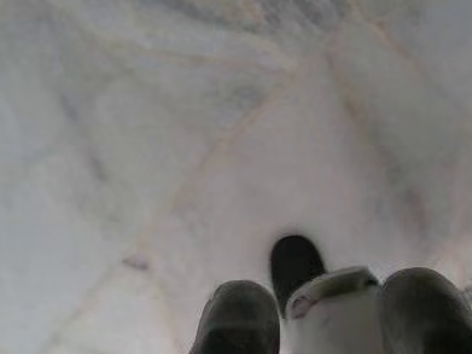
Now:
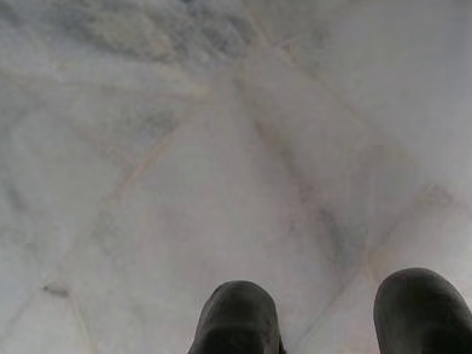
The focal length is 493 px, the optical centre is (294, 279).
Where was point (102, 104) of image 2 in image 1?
[189, 74]
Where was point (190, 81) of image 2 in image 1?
[280, 54]
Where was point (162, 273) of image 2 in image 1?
[245, 251]
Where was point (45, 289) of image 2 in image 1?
[124, 262]
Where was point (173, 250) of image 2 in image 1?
[257, 228]
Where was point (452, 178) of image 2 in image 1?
out of view
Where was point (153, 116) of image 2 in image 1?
[242, 89]
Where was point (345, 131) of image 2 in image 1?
[436, 113]
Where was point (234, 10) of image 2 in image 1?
out of view
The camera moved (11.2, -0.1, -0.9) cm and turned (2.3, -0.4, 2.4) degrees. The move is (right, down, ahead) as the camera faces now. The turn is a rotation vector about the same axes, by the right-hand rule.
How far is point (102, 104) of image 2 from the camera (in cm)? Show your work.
In image 1: (189, 74)
Lens distortion: small
With the camera's turn undone = (189, 74) rotated by (-2.3, 0.4, -2.4) degrees = (186, 102)
Shift in x = 186 - 102 = 84 px
Pixels from centre = 186 - 294 = -108 px
Depth = (focal length * move right - pixels from centre * move ahead) / shift = (493 * 11.2 - (-108) * (-0.9)) / 84 = (5521.6 - 97.2) / 84 = 5424.4 / 84 = 64.6 cm
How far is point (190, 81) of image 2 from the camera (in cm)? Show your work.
In image 1: (280, 54)
Lens distortion: small
With the camera's turn undone = (280, 54) rotated by (-2.3, 0.4, -2.4) degrees = (275, 78)
Shift in x = 275 - 190 = 85 px
Pixels from centre = 275 - 294 = -19 px
Depth = (focal length * move right - pixels from centre * move ahead) / shift = (493 * 11.2 - (-19) * (-0.9)) / 85 = (5521.6 - 17.1) / 85 = 5504.5 / 85 = 64.8 cm
